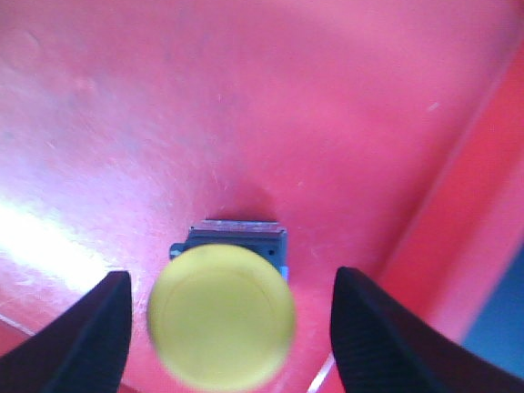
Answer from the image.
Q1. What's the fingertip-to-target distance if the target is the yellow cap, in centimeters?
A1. roughly 0.8 centimetres

